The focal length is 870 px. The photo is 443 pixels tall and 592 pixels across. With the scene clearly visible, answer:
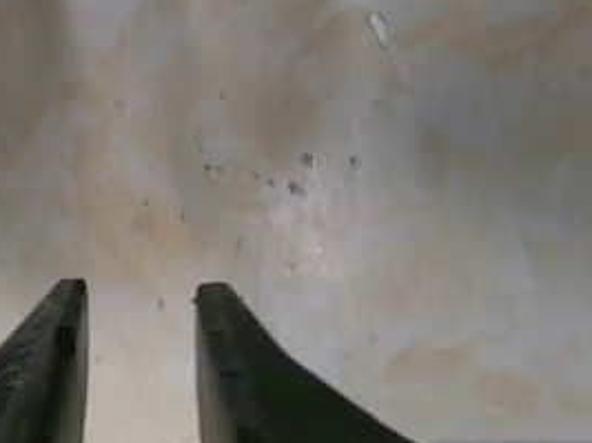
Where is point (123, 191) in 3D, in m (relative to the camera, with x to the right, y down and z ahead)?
(-0.042, -0.007, 0.207)

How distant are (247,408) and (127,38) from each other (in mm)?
118

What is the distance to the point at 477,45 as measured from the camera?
15.4cm

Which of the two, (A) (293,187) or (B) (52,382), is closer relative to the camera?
(B) (52,382)

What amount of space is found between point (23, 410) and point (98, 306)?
14.4cm

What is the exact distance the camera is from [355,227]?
18.0cm

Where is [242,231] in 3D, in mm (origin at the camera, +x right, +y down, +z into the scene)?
(-12, 2, 195)

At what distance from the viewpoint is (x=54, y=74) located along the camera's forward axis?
0.663ft

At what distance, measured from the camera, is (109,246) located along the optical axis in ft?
0.713

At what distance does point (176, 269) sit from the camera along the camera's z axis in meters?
0.209

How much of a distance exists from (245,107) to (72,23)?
48mm

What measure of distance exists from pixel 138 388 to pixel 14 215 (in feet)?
0.191

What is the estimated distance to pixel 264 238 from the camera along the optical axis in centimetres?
19.3

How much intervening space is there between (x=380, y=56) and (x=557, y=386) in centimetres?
7.1

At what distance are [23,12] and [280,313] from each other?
0.093 meters

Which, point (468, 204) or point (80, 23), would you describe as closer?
point (468, 204)

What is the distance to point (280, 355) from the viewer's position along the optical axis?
0.110 m

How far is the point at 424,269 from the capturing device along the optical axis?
17.7 centimetres

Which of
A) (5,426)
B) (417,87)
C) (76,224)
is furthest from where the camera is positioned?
(76,224)

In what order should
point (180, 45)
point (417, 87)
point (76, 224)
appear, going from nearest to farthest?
point (417, 87), point (180, 45), point (76, 224)

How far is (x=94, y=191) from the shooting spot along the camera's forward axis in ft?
0.695

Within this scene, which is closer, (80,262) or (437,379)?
(437,379)

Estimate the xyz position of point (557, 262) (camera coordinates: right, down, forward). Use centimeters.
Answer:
(4.6, 0.7, 16.4)
